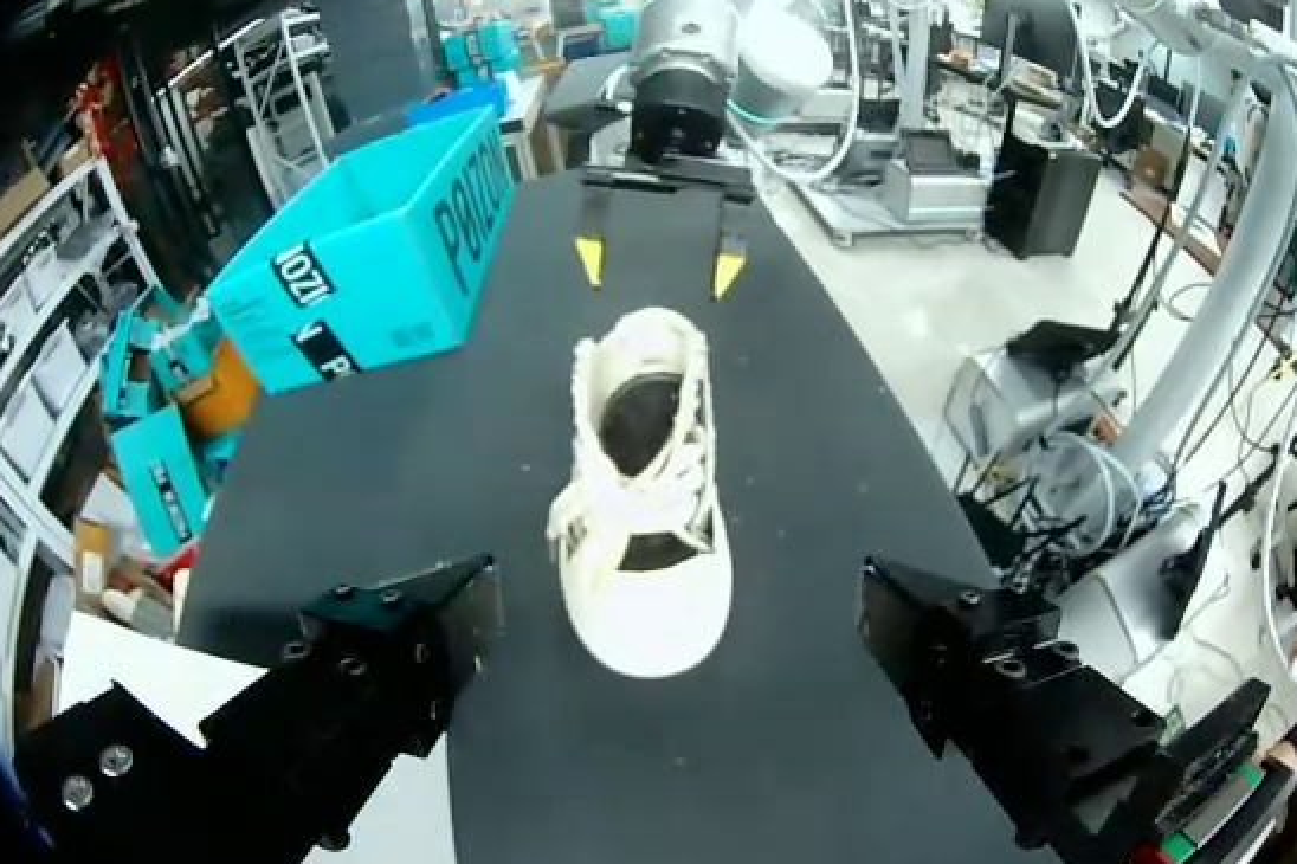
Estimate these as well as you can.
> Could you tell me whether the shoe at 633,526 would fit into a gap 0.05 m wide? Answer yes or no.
No.
